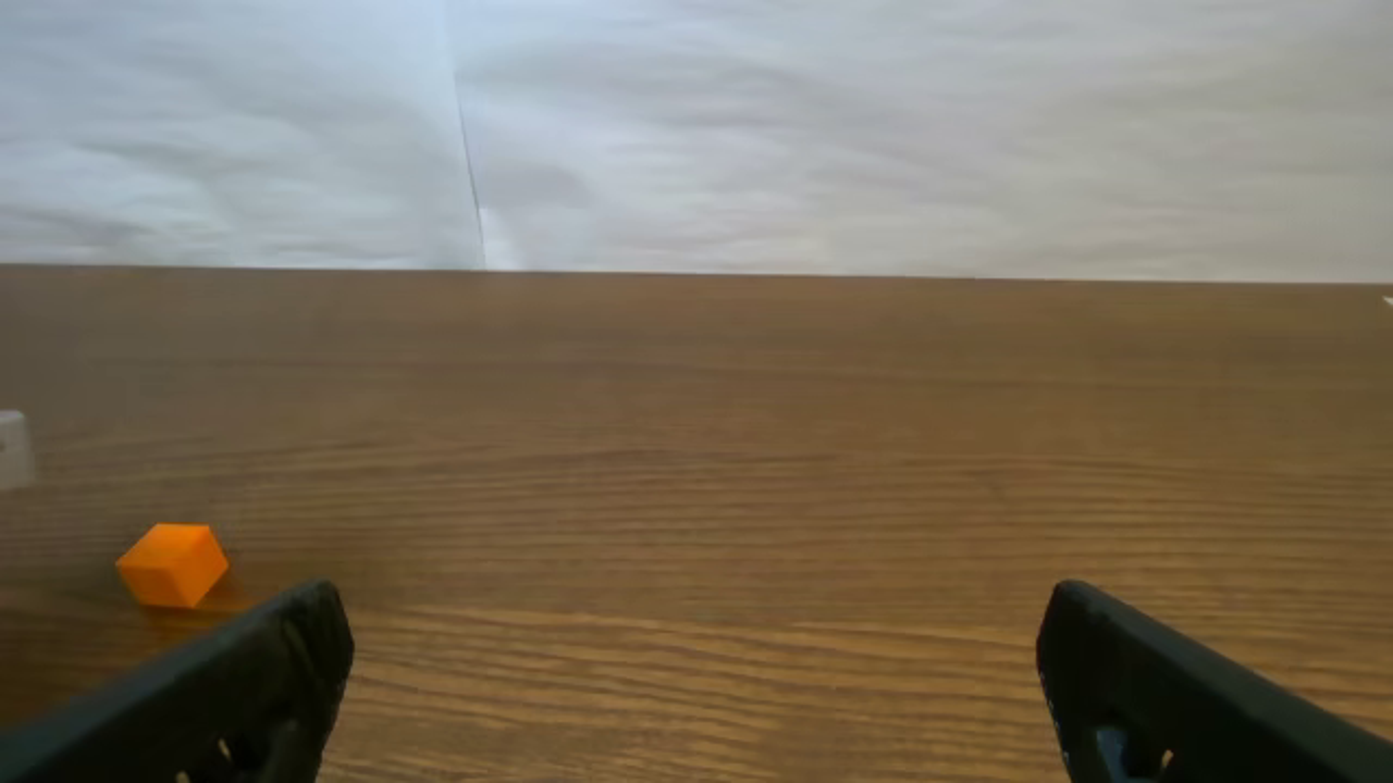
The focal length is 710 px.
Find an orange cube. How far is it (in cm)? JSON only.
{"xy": [173, 564], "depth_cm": 31.3}
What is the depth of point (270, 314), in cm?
58.4
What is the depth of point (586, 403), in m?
0.465
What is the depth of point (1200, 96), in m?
0.532
